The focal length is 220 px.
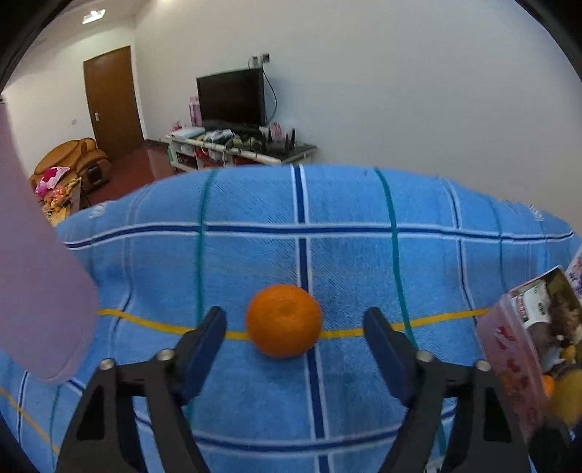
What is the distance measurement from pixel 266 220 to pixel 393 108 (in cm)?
116.4

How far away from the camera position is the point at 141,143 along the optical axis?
3025 millimetres

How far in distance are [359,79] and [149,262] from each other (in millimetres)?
1291

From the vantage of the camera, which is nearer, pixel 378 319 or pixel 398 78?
pixel 378 319

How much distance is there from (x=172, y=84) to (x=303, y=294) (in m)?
3.020

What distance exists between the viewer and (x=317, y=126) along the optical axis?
1256 mm

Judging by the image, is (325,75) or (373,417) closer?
(373,417)

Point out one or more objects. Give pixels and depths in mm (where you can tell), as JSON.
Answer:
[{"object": "tall lilac kettle", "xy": [39, 291]}, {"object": "blue checked cloth", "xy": [254, 254], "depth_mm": 161}, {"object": "orange", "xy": [284, 320], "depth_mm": 121}]

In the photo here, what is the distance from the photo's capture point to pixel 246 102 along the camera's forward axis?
131.0 cm

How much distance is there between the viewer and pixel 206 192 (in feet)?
0.566

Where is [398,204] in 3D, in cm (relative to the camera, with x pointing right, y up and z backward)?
(9.1, 4.0, -17.5)

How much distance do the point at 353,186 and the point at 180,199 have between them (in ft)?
0.483

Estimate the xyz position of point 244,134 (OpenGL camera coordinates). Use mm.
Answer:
(-339, 821, -1404)

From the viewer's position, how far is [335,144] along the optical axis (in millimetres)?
1258

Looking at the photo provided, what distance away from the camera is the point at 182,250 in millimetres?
158

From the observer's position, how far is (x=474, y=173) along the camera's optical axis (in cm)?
79.7

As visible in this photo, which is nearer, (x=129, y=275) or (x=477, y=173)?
(x=129, y=275)
